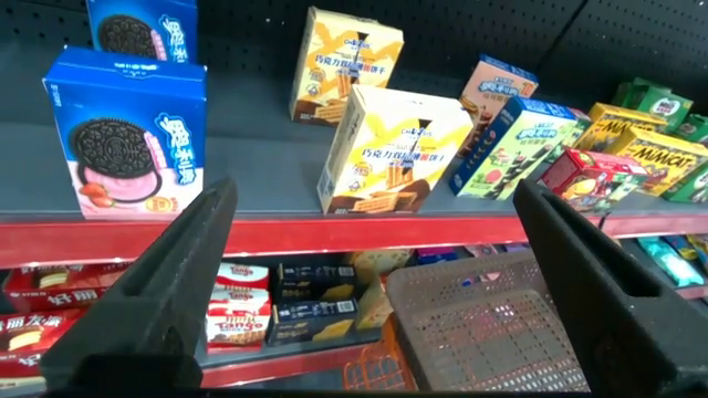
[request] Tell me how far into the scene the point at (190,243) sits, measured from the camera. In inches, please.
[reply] About 3.5 in.
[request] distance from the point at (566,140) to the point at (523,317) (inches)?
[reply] About 12.2 in.
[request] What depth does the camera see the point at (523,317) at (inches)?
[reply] About 22.1 in.
